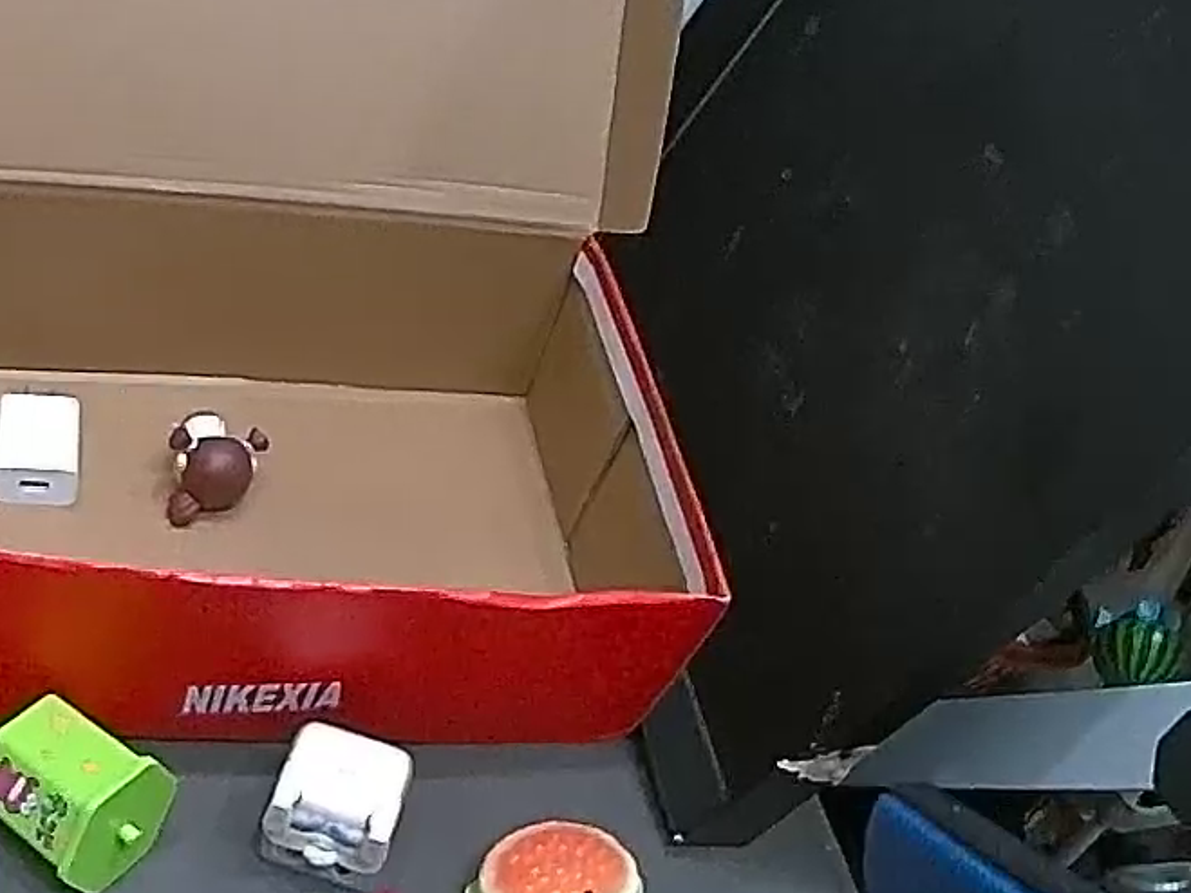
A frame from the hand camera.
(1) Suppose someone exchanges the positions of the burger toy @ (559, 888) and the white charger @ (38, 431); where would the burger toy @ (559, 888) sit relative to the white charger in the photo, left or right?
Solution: left
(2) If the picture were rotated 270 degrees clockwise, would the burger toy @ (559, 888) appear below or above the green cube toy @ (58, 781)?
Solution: above
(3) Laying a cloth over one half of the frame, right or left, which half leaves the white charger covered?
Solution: left
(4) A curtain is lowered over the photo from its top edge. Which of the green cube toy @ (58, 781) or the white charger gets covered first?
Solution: the white charger
